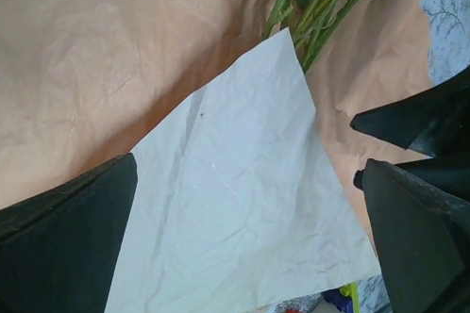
Question: If the end effector travels 0.03 m straight along where it's pointed, does it stop short of the paper at column 243, row 240?
A: No B: Yes
Answer: B

